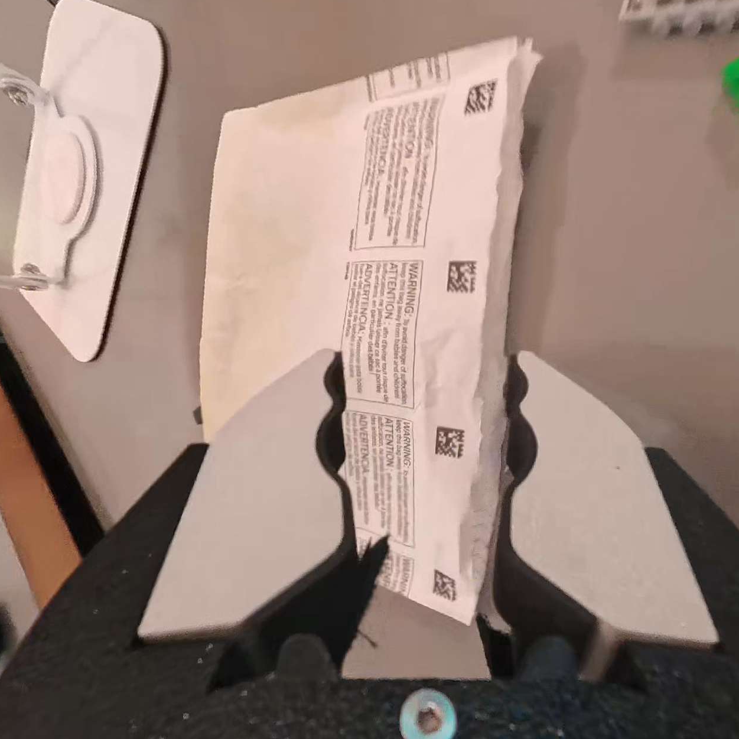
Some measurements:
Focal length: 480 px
Query: Say how much deeper the spot at pixel (70,391) sits than the spot at pixel (728,86). Round it. Reply in plain English.
Result: My estimate is 28 cm.
Query: 9.9 cm — is the spot at pixel (234,155) closer than that to the camera?
Result: Nope.
Query: Who's farther from the camera here, the spot at pixel (326,398) or the spot at pixel (490,652)? Reply in plain English.
Result: That's the spot at pixel (490,652).
Query: Roughly how far is the spot at pixel (728,86) from the spot at pixel (70,391) in the actual scene? Round it. Reply in plain English.
Result: Around 43 cm, point to point.
